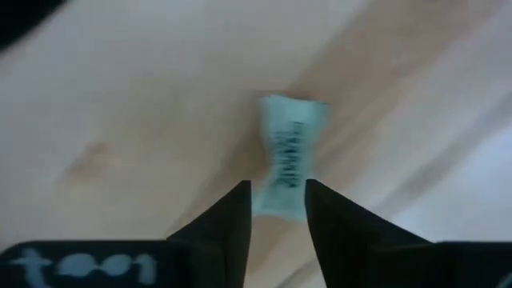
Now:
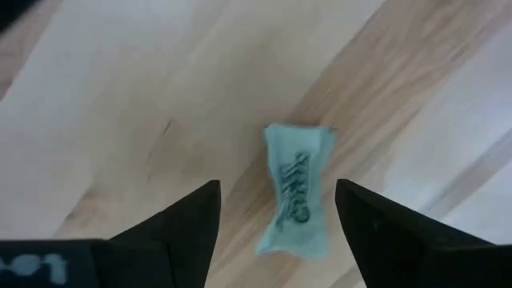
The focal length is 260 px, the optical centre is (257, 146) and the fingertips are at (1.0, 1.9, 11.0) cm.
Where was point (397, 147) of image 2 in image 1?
[385, 122]
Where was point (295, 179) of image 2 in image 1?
[288, 147]
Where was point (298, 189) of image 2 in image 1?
[290, 156]
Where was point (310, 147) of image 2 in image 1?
[304, 119]
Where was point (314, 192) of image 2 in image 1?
[306, 160]
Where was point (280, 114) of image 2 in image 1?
[276, 84]
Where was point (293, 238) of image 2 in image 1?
[284, 202]
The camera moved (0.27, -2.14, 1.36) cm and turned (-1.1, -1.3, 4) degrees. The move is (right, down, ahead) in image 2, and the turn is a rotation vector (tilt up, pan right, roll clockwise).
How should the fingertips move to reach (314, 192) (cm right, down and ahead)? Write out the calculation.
Match in image 1: (306, 160)
Lens distortion: small
With the camera's turn undone = (306, 160) rotated by (1.1, 1.3, -4) degrees = (313, 151)
Disparity in y = 151 - 192 = -41 px
Pixels from centre = 151 - 146 = 5 px
Depth = (focal length * move down - pixels from centre * move ahead) / disparity = (260 * (-2.14) - 5 * 1.36) / (-41) = (-556.4 - 6.8) / (-41) = -563.2 / (-41) = 13.7 cm
Right of the camera = (x - centre x) * depth / focal length = (314 - 257) * 13.7 / 260 = 3.0 cm
Down from the camera = (y - centre y) * depth / focal length = (192 - 146) * 13.7 / 260 = 2.4 cm
Offset = (right, down, depth) - fingertips = (3.0, 2.4, 13.7) - (1.0, 1.9, 11.0) = (2.0, 0.5, 2.7) cm
Is that point where the fingertips would close? no
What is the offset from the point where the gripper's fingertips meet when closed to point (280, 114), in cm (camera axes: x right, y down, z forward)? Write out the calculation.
Match in image 1: (276, 84)
Lens distortion: small
With the camera's turn undone = (276, 84) rotated by (1.1, 1.3, -4) degrees = (277, 77)
Disparity in y = 77 - 114 = -37 px
Pixels from centre = 77 - 146 = -69 px
Depth = (focal length * move down - pixels from centre * move ahead) / disparity = (260 * (-2.14) - (-69) * 1.36) / (-37) = (-556.4 - (-93.84)) / (-37) = -462.56 / (-37) = 12.5 cm
Right of the camera = (x - centre x) * depth / focal length = (280 - 257) * 12.5 / 260 = 1.1 cm
Down from the camera = (y - centre y) * depth / focal length = (114 - 146) * 12.5 / 260 = -1.5 cm
Offset = (right, down, depth) - fingertips = (1.1, -1.5, 12.5) - (1.0, 1.9, 11.0) = (0.1, -3.4, 1.5) cm
Is that point where the fingertips would close? no
